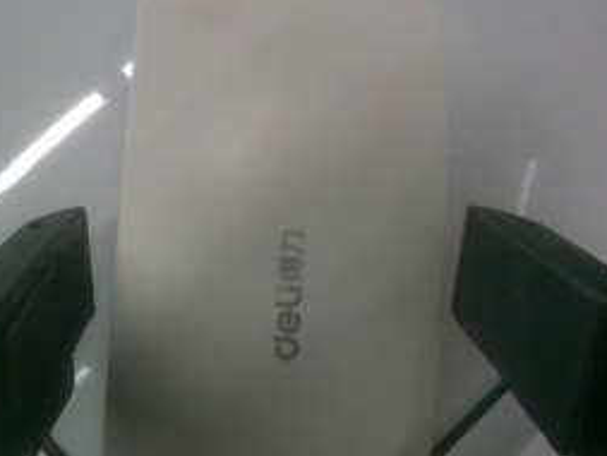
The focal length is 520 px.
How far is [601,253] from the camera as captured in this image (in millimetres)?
146

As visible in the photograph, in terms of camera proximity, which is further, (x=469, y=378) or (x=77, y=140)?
(x=469, y=378)

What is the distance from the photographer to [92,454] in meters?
0.111

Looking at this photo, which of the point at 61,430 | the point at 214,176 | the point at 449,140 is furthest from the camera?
the point at 449,140

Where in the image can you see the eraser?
(279,217)

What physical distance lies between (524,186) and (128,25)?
0.339 ft

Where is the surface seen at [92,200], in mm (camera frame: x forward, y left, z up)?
(109, 46, 6)

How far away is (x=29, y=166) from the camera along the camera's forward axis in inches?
4.14

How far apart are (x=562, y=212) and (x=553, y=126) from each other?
0.86 inches

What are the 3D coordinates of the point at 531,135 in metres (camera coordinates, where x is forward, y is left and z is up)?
(0.139, -0.056, 0.023)

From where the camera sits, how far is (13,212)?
0.343 ft

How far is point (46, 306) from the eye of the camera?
0.071m

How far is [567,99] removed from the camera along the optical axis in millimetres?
142

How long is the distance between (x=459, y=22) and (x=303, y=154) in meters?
0.059

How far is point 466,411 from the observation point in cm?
13.7

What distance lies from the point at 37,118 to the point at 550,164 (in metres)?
0.125

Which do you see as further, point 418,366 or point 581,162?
point 581,162

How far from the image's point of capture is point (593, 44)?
14.4cm
